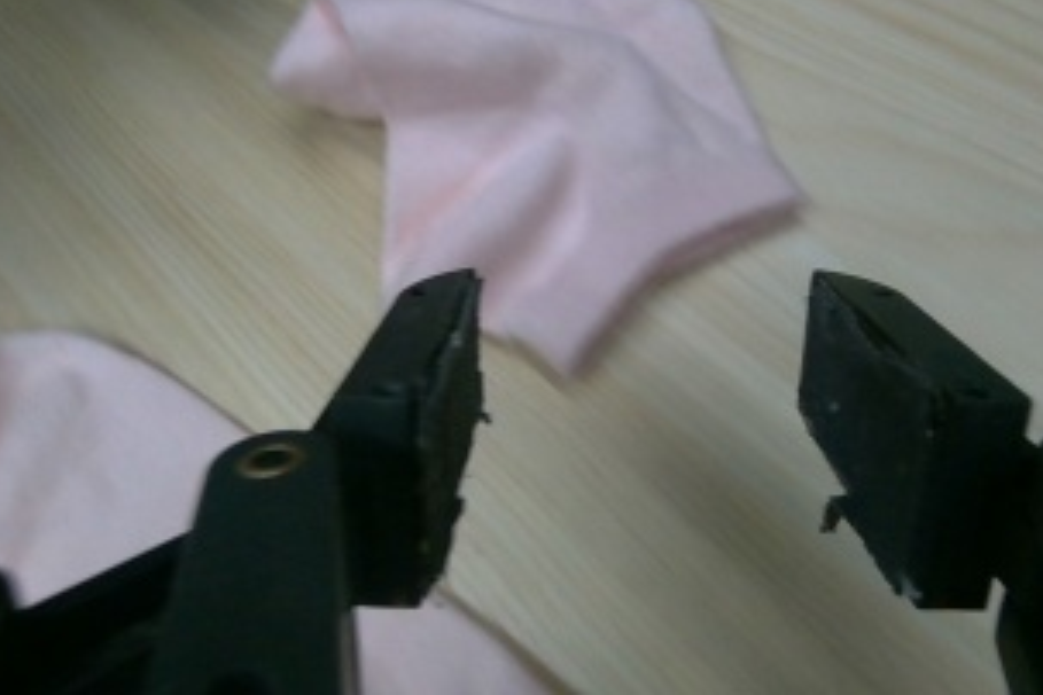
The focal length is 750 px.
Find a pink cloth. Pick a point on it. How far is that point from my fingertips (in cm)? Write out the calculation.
Where the fingertips would meet: at (636, 325), depth ≈ 11.2 cm
Pink cloth: at (586, 170), depth ≈ 16.1 cm
Forward = object depth - fingertip depth = 16.1 - 11.2 = 4.9 cm
Right of the fingertips ≈ -0.7 cm
Down from the fingertips ≈ -3.0 cm
Distance = √(forward² + right² + down²) = √(4.9² + (-0.7)² + (-3.0)²) = 5.8 cm
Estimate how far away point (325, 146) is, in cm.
19.0
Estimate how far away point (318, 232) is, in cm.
18.1
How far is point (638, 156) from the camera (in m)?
0.158
